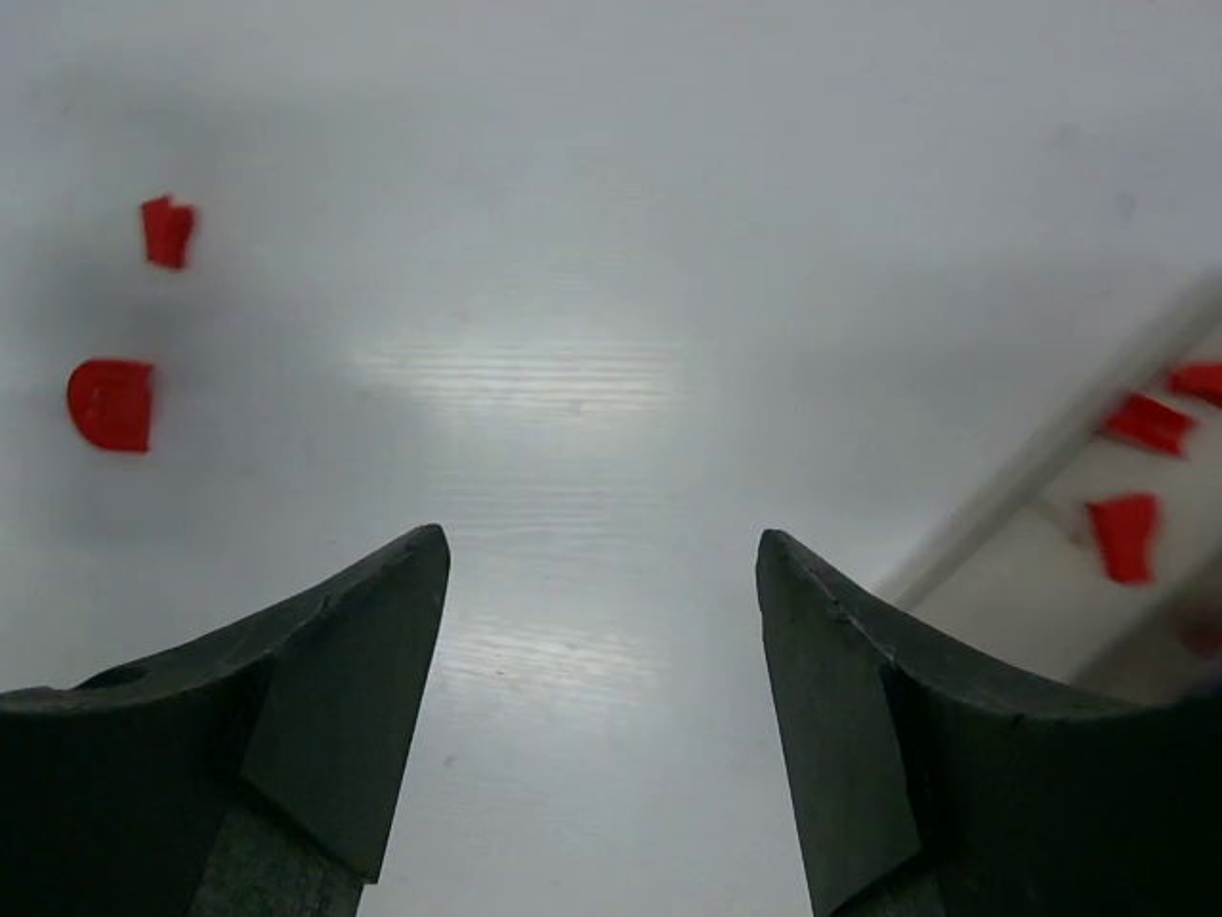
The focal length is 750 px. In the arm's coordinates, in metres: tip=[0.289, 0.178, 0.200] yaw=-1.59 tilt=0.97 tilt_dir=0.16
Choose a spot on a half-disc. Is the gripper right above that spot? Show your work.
Half-disc: at (111, 404)
Where the gripper would land: (727, 526)
Gap right in the picture ≈ -0.313 m
Gap up in the picture ≈ 0.060 m
Picture right, in the arm's axes = (cos(yaw), sin(yaw)) = (cos(-1.59), sin(-1.59)) = (-0.019, -1.000)
Picture up, in the arm's axes = (-sin(yaw), cos(yaw)) = (1.000, -0.019)
Move = gap right · picture right + gap up · picture up = -0.313 · (-0.019, -1.000) + 0.060 · (1.000, -0.019) = (0.066, 0.312) m
Target = tip + move = (0.289, 0.178) + (0.066, 0.312) = (0.355, 0.490) m
Length of the move = √(0.066² + 0.312²) = 0.319 m
Lined up (within 0.02 m)? 0.319 ≥ 0.02, so no
